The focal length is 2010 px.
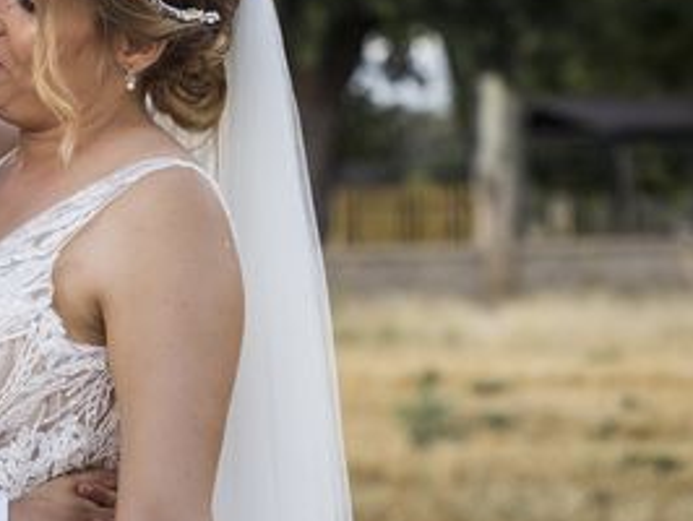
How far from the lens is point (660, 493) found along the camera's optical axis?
10174mm

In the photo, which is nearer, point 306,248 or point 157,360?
point 157,360

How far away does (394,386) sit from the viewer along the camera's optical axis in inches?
586

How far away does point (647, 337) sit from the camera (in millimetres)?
18558

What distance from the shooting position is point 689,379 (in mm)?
15242

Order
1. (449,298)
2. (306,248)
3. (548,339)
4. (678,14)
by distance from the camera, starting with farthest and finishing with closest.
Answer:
(678,14), (449,298), (548,339), (306,248)

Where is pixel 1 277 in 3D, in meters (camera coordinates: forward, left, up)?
(3.15, 0.54, -0.03)

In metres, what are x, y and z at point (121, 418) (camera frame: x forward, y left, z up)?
(2.93, 0.33, -0.23)

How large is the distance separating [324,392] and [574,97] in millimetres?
40962

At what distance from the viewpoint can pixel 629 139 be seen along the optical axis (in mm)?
42449

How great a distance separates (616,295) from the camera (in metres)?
22.7

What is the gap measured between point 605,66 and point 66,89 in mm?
36682

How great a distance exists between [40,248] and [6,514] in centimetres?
42

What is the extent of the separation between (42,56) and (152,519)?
789mm

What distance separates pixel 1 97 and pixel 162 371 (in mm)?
642

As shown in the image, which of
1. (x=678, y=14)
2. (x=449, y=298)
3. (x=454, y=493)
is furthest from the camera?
(x=678, y=14)

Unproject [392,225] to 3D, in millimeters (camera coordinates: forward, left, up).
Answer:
(37001, -825, 645)

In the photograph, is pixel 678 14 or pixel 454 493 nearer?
pixel 454 493

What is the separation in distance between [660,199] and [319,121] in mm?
20098

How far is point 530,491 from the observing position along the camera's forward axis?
10.0 meters

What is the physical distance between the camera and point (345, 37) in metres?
27.9

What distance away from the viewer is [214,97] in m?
3.48

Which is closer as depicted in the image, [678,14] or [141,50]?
[141,50]
